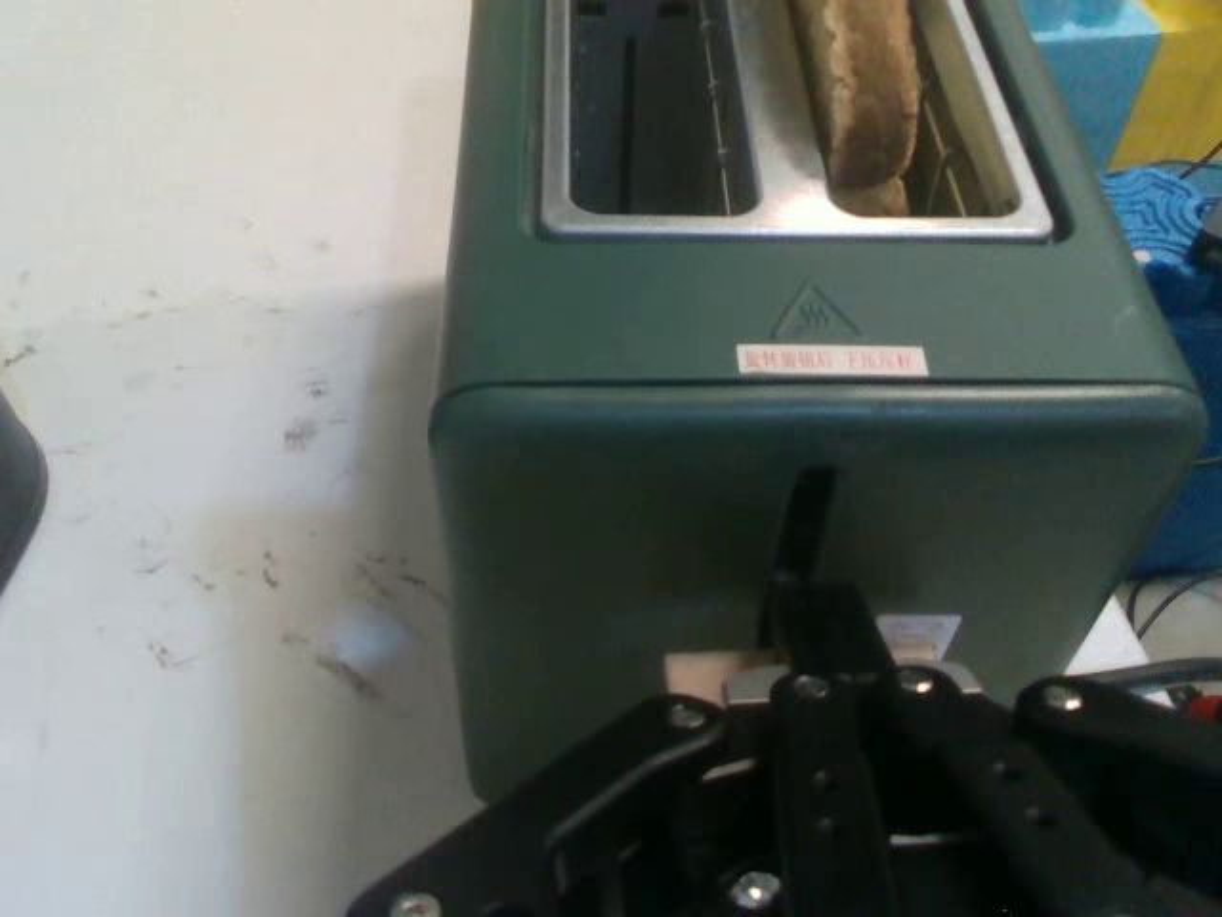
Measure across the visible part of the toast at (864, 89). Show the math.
Physical size ≈ 2.0 cm
Edge pixels: (811, 97), (919, 81)
Size in pixels = √((919 - 811)² + (97 - 81)²) = 109 px
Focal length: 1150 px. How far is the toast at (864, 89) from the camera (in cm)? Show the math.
Depth = focal length × physical size / size in pixels = 1150 × 2.0 / 109 = 21.1 cm
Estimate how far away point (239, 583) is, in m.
0.342
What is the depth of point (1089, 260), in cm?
20.3
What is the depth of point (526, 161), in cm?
21.7
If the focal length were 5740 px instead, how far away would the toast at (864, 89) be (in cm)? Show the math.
Depth = focal length × physical size / size in pixels = 5740 × 2.0 / 109 = 105.3 cm
